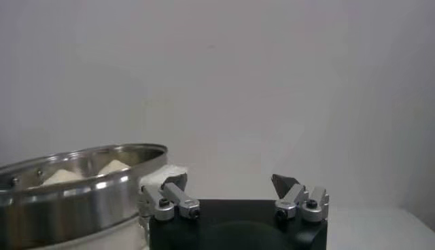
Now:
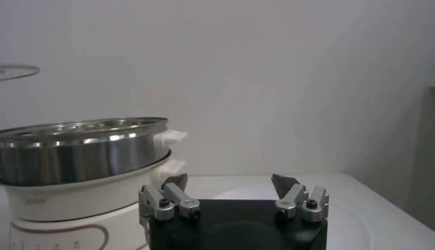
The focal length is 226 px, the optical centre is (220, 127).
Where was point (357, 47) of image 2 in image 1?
[420, 44]
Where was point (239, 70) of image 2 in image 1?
[262, 82]
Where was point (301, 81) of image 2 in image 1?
[340, 92]
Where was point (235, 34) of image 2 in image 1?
[255, 40]
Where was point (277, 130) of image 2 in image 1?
[310, 153]
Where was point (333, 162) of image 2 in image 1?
[386, 193]
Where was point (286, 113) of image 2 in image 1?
[321, 132]
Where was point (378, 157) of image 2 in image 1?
out of view
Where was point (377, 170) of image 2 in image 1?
out of view
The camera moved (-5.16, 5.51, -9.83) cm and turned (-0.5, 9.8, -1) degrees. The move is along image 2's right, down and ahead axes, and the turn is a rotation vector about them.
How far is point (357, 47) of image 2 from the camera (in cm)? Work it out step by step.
Match in image 1: (420, 44)
Lens distortion: small
Without the rotation = (420, 44) rotated by (0.5, -9.8, 1) degrees = (361, 55)
Shift in y = 55 - 47 = 8 px, too small to triangulate
Depth ≈ 66.0 cm
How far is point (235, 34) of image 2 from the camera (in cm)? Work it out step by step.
Match in image 1: (255, 40)
Lens distortion: small
Without the rotation = (255, 40) rotated by (0.5, -9.8, 1) degrees = (218, 39)
Shift in x = 218 - 235 = -17 px
Pixels from centre = 218 - 220 = -2 px
Depth = (focal length · move right - pixels from centre · move ahead) / shift = (226 · (-5.16) - (-2) · (-9.83)) / (-17) = (-1166.16 - 19.66) / (-17) = -1185.82 / (-17) = 69.8 cm
